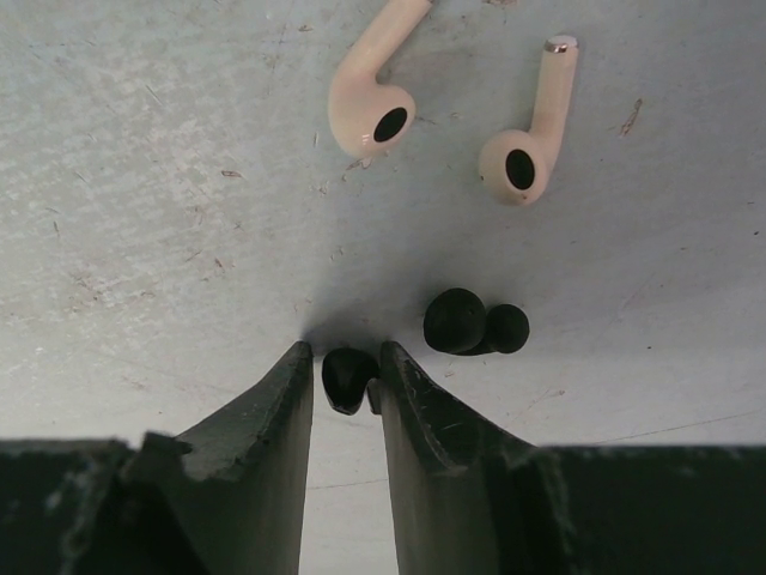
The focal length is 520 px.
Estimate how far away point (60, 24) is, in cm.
9.4
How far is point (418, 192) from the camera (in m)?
0.116
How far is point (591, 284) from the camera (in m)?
0.132
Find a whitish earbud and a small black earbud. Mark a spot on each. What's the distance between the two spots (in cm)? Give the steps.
Whitish earbud: pixel (520, 152), depth ≈ 9.4 cm
Small black earbud: pixel (351, 370), depth ≈ 14.2 cm
Offset in the image plane ≈ 5.7 cm
Depth offset = 14.2 − 9.4 = 4.8 cm
Distance = √(offset in the image plane² + depth offset²) = √(5.7² + 4.8²) = 7.5 cm
